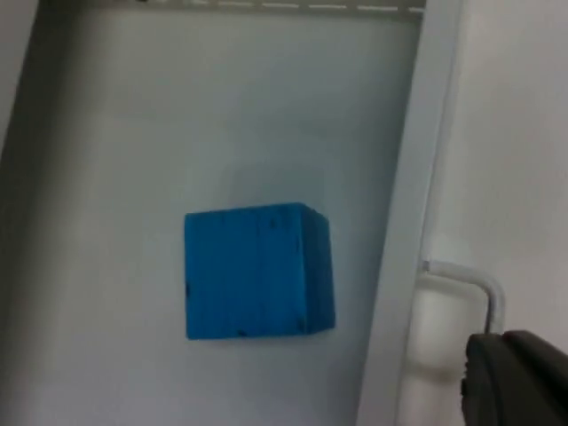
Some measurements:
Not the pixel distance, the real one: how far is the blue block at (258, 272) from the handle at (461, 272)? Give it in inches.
3.5 inches

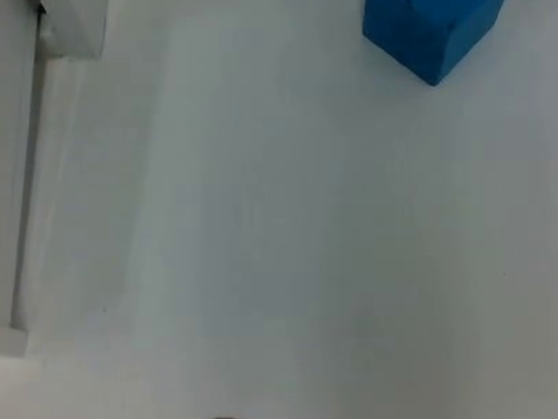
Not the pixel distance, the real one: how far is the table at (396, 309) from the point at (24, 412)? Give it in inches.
7.0 inches

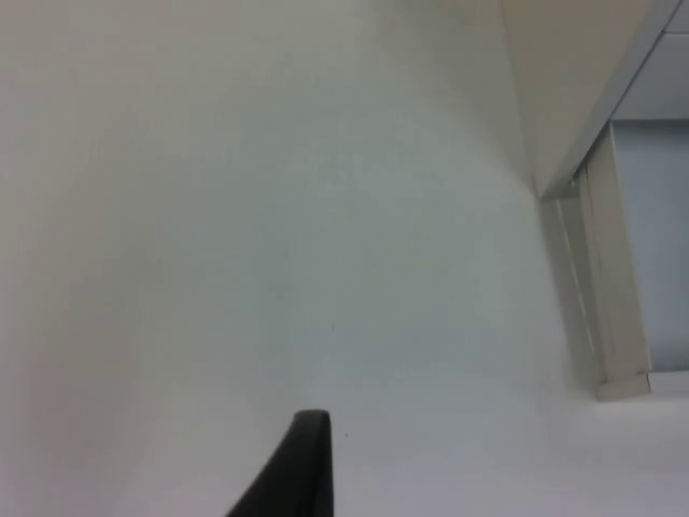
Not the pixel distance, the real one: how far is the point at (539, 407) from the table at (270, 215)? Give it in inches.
9.4 inches

